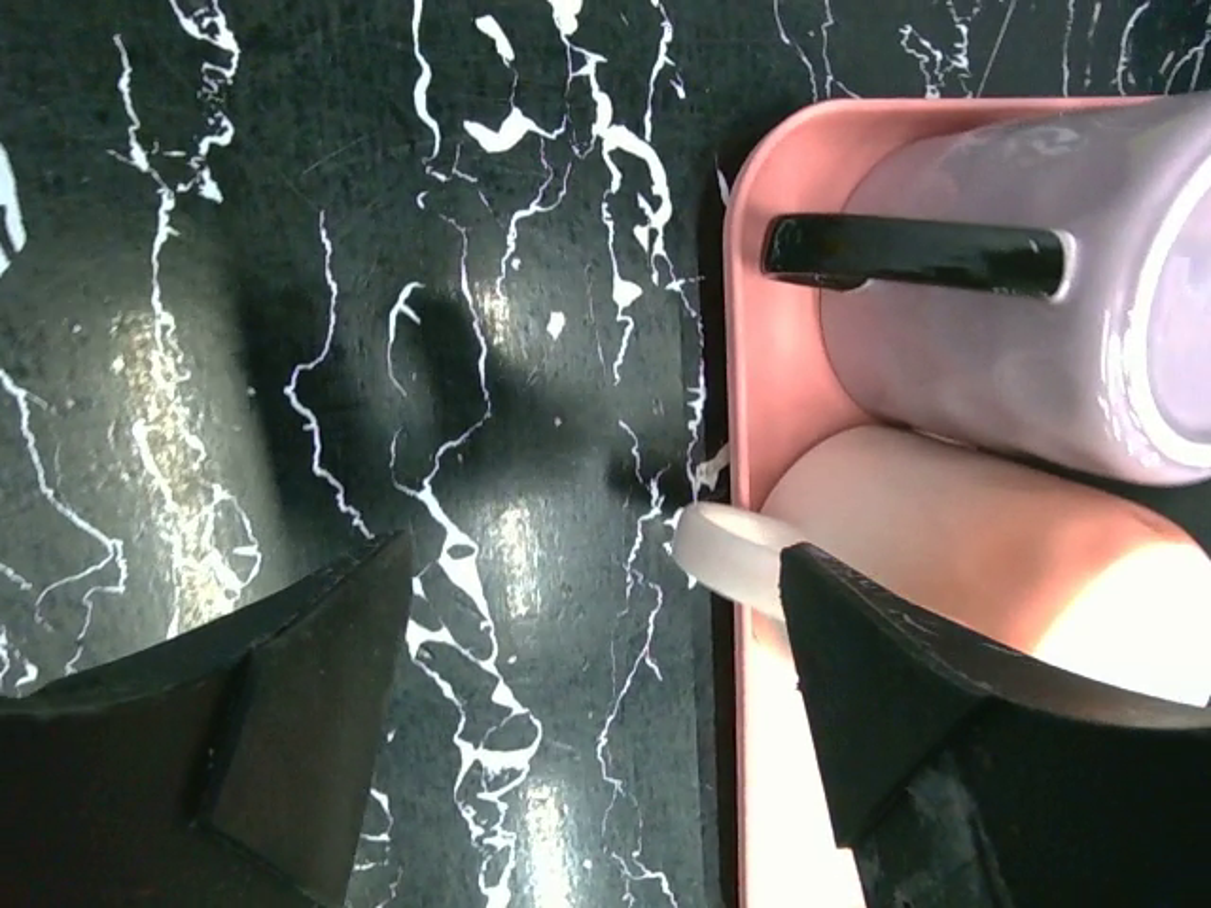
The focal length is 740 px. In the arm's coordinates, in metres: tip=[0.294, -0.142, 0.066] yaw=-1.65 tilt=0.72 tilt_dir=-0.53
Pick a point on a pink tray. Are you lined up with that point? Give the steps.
Pink tray: pixel (788, 405)
Spot straight below the gripper: (525, 485)
Gap right in the image: about 0.079 m
Gap up in the image: about 0.019 m
Image right, in the arm's axes = (cos(yaw), sin(yaw)) = (cos(-1.65), sin(-1.65)) = (-0.079, -0.997)
Image up, in the arm's axes = (-sin(yaw), cos(yaw)) = (0.997, -0.079)
Move = gap right * image right + gap up * image up = 0.079 * (-0.079, -0.997) + 0.019 * (0.997, -0.079) = (0.013, -0.080) m
Target = tip + move = (0.294, -0.142) + (0.013, -0.080) = (0.307, -0.222) m
Length of the move = sqrt(0.013^2 + (-0.080)^2) = 0.081 m
Lined up (within 0.02 m)? 0.081 >= 0.02, so no
